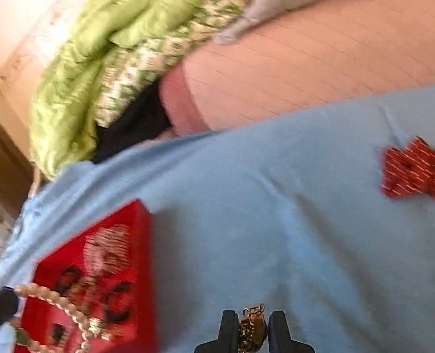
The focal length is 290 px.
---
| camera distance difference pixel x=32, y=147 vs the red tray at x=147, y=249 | 459 mm |
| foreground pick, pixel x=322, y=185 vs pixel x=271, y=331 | Pixel x=271, y=331 |
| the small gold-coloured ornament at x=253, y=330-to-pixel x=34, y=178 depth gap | 1038 mm |
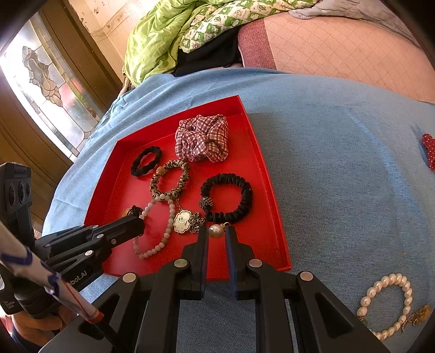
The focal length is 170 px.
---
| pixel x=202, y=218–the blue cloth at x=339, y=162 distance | 160 mm |
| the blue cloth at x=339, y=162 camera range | 144 mm |
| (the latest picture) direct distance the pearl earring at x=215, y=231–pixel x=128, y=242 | 124 mm |
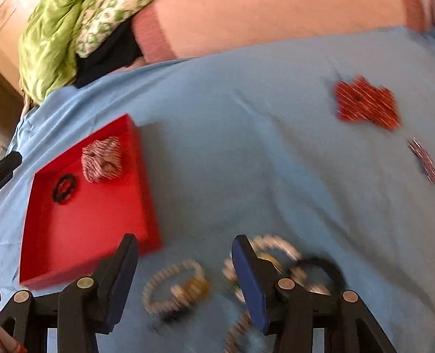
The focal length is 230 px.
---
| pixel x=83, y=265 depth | 212 mm |
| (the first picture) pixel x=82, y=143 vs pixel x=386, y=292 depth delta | 555 mm |
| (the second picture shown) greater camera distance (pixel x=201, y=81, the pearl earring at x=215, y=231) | Pixel x=201, y=81 |
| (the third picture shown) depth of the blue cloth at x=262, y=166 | 256 mm |
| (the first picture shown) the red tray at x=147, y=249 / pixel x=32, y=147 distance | 719 mm |
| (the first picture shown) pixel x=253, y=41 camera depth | 509 mm |
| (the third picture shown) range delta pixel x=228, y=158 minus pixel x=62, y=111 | -196 mm |
